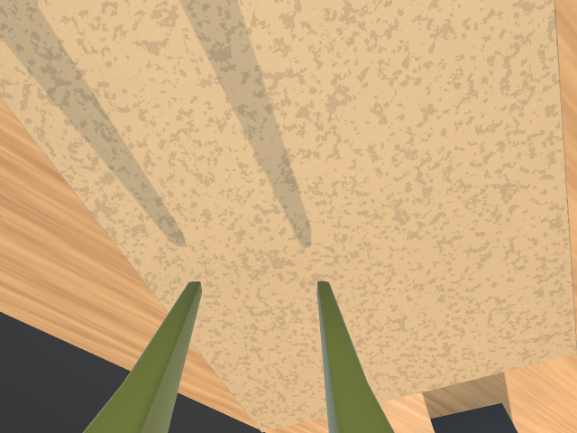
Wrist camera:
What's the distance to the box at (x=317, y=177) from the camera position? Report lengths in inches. Approximately 4.5 inches.
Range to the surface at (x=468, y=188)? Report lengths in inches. Depth: 4.6 inches.
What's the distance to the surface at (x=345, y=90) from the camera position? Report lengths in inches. Estimated at 4.0 inches.
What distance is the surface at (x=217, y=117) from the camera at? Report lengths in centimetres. I'd estimate 10.5 centimetres.
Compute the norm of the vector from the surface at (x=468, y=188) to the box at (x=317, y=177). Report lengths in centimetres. 4.8 centimetres or so.
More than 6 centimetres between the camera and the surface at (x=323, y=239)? Yes.
